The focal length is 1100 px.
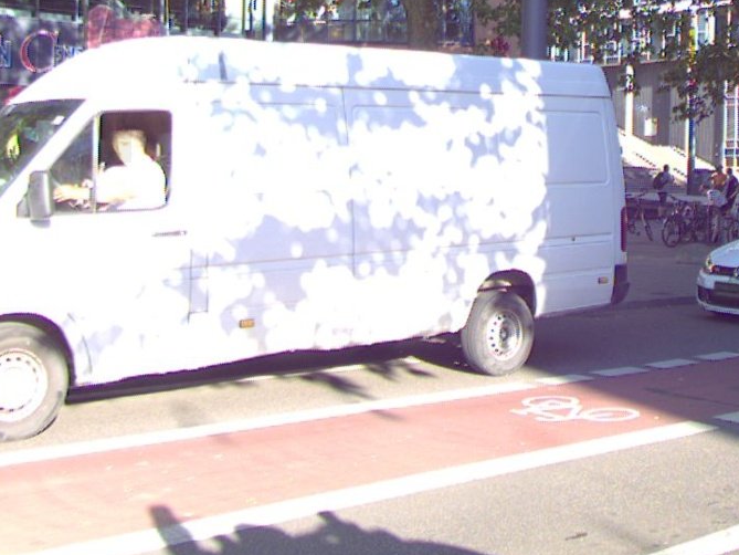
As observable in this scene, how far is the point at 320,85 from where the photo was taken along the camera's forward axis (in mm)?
7917

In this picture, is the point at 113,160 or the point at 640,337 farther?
the point at 640,337

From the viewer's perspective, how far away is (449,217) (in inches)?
337

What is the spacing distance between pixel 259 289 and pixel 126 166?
3.95ft

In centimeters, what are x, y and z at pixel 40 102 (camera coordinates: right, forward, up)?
(-214, 724, 111)

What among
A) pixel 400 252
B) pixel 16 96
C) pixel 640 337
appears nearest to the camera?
pixel 16 96

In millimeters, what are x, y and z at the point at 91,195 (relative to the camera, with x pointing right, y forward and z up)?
(-1758, 7053, 510)

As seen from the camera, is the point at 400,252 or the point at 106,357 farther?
the point at 400,252

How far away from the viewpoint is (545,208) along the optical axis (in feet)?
30.1

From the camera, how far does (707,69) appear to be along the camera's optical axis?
1239 inches

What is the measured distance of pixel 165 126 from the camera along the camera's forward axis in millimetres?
7810

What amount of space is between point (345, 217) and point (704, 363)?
11.6 feet

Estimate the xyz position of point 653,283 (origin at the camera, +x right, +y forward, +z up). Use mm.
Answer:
(4026, 15328, -76)

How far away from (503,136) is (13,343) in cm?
418

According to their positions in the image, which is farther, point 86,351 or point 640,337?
point 640,337

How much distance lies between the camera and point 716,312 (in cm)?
1305

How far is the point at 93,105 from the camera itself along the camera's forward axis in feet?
22.7

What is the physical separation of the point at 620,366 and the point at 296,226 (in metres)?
3.22

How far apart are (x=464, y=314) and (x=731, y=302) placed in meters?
5.13

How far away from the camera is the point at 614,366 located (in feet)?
30.3

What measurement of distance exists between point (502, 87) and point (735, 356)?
3.16m

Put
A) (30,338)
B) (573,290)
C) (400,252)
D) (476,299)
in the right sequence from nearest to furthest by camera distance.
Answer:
(30,338), (400,252), (476,299), (573,290)

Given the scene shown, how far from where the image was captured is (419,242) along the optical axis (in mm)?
8382
